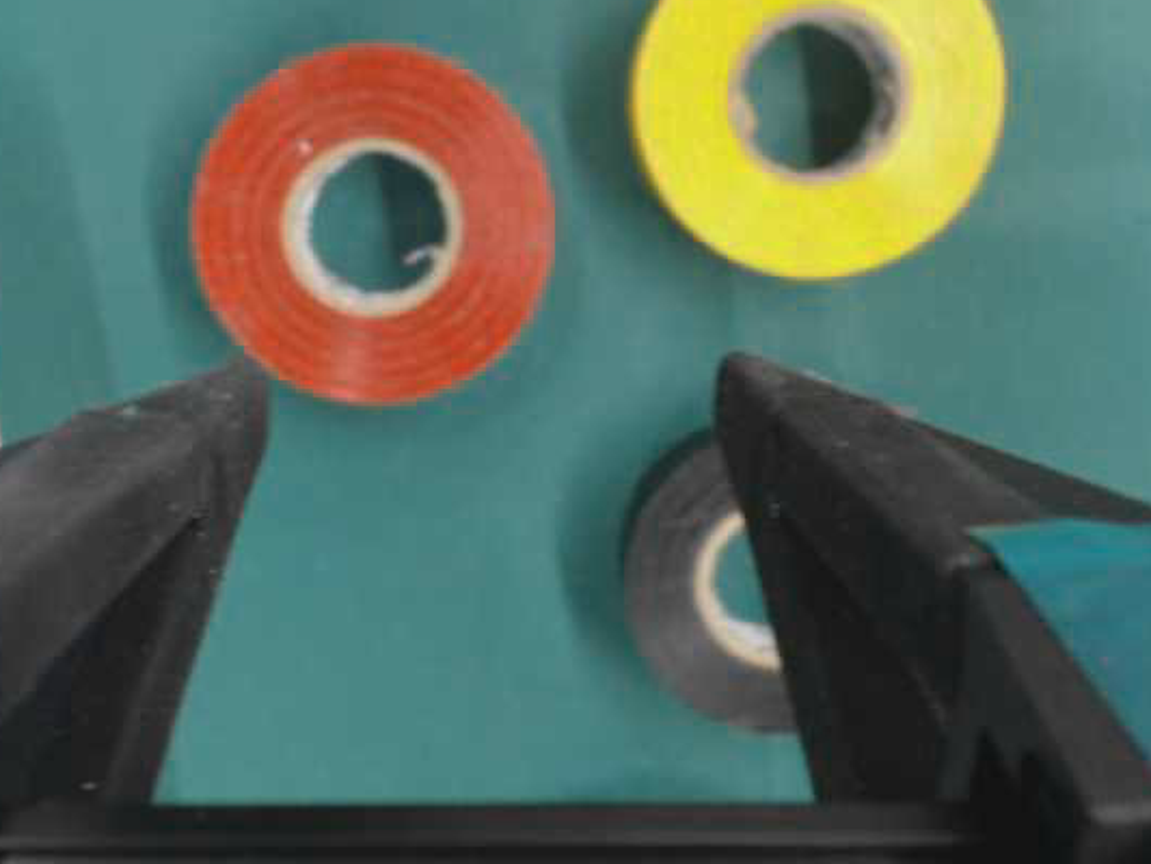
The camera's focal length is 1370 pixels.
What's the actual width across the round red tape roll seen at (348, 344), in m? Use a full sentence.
The width of the round red tape roll seen at (348, 344) is 0.074 m.

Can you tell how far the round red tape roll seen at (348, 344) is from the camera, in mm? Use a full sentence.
From the viewpoint of this photo, the round red tape roll seen at (348, 344) is 287 mm away.

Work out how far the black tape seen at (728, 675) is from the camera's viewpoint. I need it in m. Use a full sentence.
The distance between the lens and the black tape seen at (728, 675) is 0.294 m.

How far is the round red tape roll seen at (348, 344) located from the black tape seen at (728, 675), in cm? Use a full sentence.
The distance from the round red tape roll seen at (348, 344) to the black tape seen at (728, 675) is 10.8 cm.

